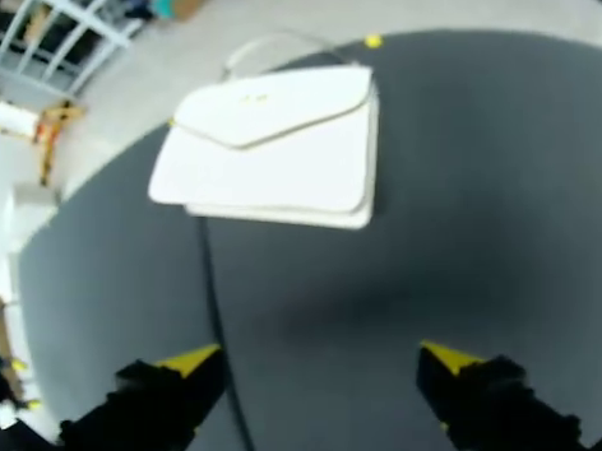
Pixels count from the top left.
Find the distance between the spot at (309,29) and the camera. (Unit: cm) No need to be exact. about 28 cm
distance from camera to the spot at (165,38) (cm)? No need to be exact. about 40 cm
Between the bag located at (272,145) and the spot at (429,222), how far is it (cm)? No need to be exact. about 14 cm
Is the spot at (281,408) or is the bag located at (272,145) the farther one from the camera? the spot at (281,408)
The spot at (429,222) is less than 9 cm from camera, true? Return a boolean. false
How far apart are the spot at (393,140) and the spot at (309,29) in real space, point to point (cm)? No need to be exact. about 20 cm
Of the two, the spot at (209,111) and the spot at (514,275), which is closest to the camera? the spot at (514,275)
